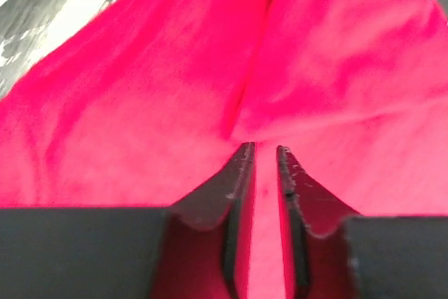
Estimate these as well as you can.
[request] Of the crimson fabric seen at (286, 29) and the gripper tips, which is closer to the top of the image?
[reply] the crimson fabric seen at (286, 29)
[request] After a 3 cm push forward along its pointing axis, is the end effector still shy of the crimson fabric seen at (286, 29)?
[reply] yes
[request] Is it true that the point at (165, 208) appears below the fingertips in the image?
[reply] yes
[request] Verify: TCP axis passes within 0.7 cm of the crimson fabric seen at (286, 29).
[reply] no
